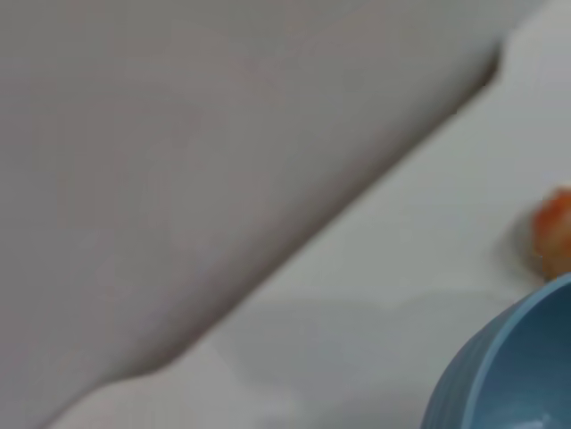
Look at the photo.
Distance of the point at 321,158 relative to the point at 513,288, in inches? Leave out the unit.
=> 5.5
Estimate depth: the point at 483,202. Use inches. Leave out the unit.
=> 13.9
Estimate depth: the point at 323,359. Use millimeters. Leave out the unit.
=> 318
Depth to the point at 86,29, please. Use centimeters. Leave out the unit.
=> 19.9
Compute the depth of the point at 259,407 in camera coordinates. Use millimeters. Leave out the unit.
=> 310
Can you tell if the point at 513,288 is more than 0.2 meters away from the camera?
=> Yes.
